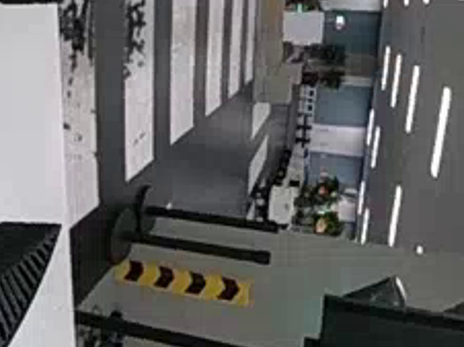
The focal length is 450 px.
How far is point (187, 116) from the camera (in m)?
3.66
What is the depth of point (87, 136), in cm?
215.2
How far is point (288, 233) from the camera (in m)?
3.13
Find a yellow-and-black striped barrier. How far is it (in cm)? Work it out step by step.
Position in the image: (206, 286)
Edge pixels: (115, 270), (248, 294)
Apparent span = sqrt((248 - 115)^2 + (294 - 270)^2) = 135 px
True span ≈ 78.9 cm
Depth = focal length * true span / apparent span = 450 * 78.9 / 135 = 263.0 cm
